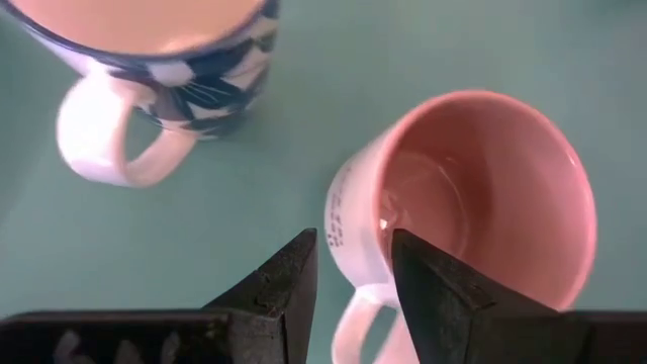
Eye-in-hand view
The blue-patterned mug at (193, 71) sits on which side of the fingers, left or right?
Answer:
I'm going with left.
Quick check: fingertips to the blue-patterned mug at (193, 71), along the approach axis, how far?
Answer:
Around 0.7 centimeters forward.
